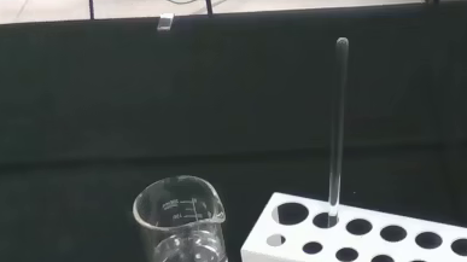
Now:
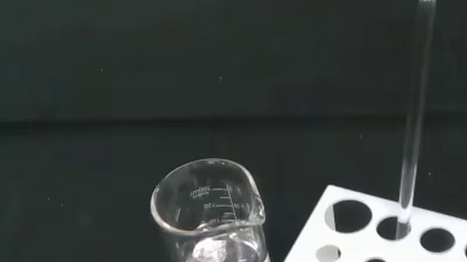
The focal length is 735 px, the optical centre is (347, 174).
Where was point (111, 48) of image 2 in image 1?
[80, 104]
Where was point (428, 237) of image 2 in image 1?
[352, 225]
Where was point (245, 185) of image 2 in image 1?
[208, 197]
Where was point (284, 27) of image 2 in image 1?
[229, 83]
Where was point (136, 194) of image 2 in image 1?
[111, 218]
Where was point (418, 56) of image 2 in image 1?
[336, 83]
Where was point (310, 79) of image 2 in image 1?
[254, 123]
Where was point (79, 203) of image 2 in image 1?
[61, 227]
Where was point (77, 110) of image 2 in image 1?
[54, 154]
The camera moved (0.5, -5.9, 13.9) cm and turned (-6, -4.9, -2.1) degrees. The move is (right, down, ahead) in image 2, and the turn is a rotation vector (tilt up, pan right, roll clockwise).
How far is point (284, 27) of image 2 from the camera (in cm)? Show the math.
Match in image 1: (229, 83)
Lens distortion: small
Without the rotation = (229, 83) rotated by (6, 4.9, 2.1) degrees = (296, 2)
Shift in y = 2 − 27 = -25 px
Pixels from centre = 2 − 174 = -172 px
Depth = (focal length × move down − pixels from centre × move ahead) ÷ shift = (735 × (-5.9) − (-172) × 13.9) ÷ (-25) = (-4336.5 − (-2390.8)) ÷ (-25) = -1945.7 ÷ (-25) = 77.8 cm
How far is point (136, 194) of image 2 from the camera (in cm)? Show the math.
Match in image 1: (111, 218)
Lens distortion: small
Without the rotation = (111, 218) rotated by (6, 4.9, 2.1) degrees = (179, 133)
Shift in y = 133 − 194 = -61 px
Pixels from centre = 133 − 174 = -41 px
Depth = (focal length × move down − pixels from centre × move ahead) ÷ shift = (735 × (-5.9) − (-41) × 13.9) ÷ (-61) = (-4336.5 − (-569.9)) ÷ (-61) = -3766.6 ÷ (-61) = 61.7 cm
